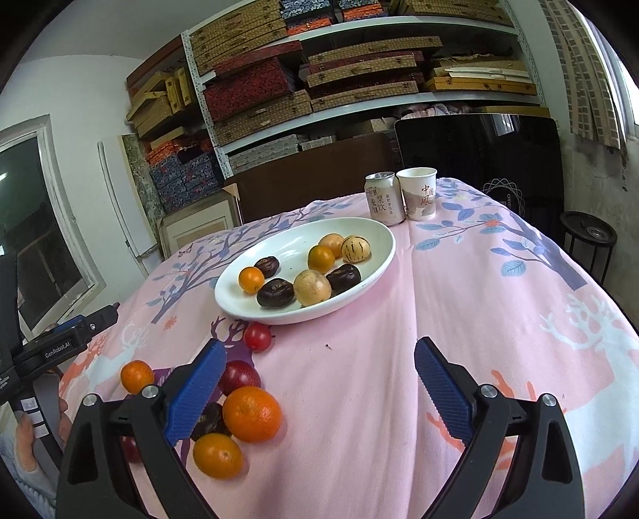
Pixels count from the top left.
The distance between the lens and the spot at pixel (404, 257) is 31.9 cm.
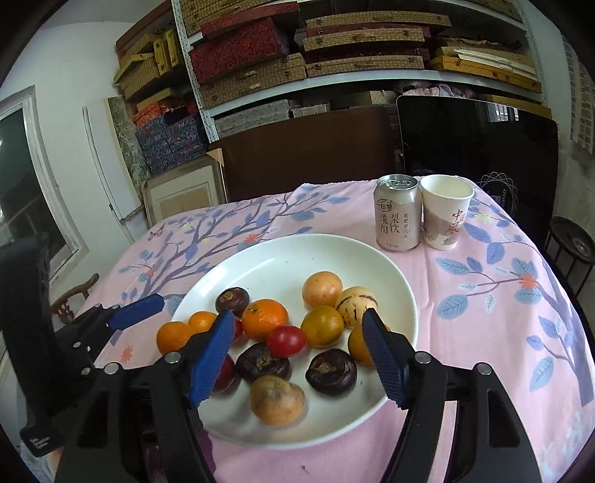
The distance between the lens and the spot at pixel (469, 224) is 27.6 cm.
